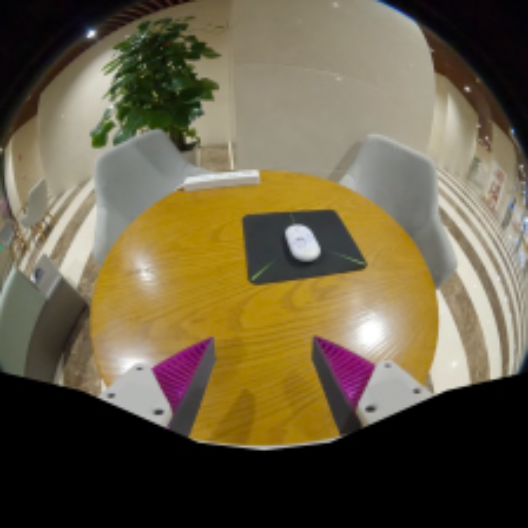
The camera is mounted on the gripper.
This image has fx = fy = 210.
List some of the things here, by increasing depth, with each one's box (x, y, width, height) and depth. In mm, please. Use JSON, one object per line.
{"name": "black mouse pad", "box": [243, 210, 125, 73], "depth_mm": 408}
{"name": "white computer mouse", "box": [285, 224, 36, 38], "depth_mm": 410}
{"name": "white power strip", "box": [184, 170, 75, 21], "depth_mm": 588}
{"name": "gray chair", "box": [339, 134, 118, 154], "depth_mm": 867}
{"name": "gray chair", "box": [94, 130, 113, 134], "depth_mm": 933}

